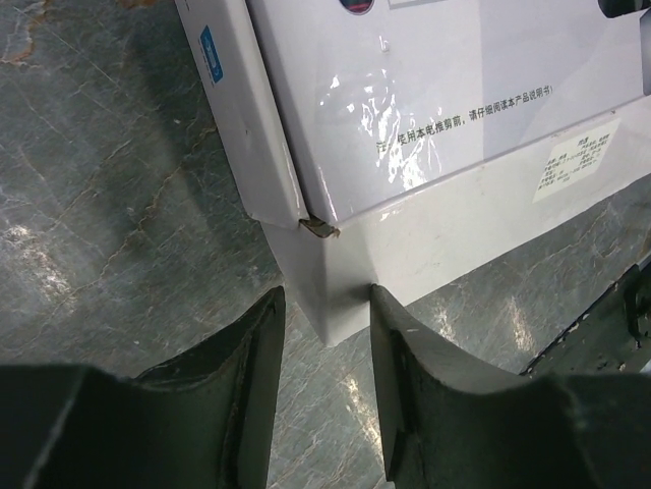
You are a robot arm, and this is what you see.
| lens-to-point x=4, y=405 distance | 3.2 cm |
| z offset point x=594, y=282 from point x=23, y=314 | 18.4 cm |
| more remote of point x=507, y=278 and point x=201, y=294 | point x=507, y=278 |
